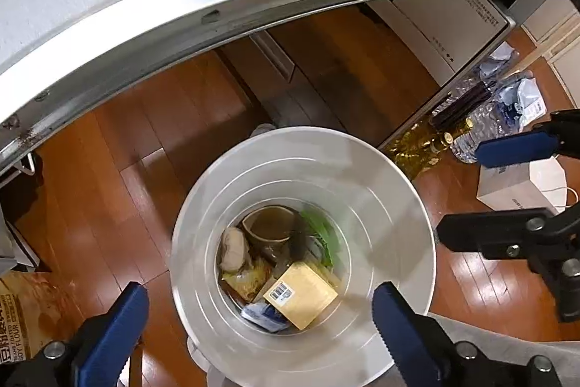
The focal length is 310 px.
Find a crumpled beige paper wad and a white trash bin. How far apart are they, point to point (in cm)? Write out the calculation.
Crumpled beige paper wad: at (234, 249), depth ~ 44.6 cm
White trash bin: at (387, 202), depth ~ 34.7 cm
Offset in the image plane ~ 20.1 cm
Depth offset = 44.6 - 34.7 = 9.9 cm
Straight-line distance = sqrt(offset in the image plane**2 + depth offset**2) = sqrt(20.1**2 + 9.9**2) = 22.4 cm
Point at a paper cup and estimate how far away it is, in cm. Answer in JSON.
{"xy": [270, 224], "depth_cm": 47.6}
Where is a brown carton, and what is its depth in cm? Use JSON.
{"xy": [302, 295], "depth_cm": 39.7}
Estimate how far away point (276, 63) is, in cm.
58.4
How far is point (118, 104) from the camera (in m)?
0.822
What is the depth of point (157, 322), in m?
0.710
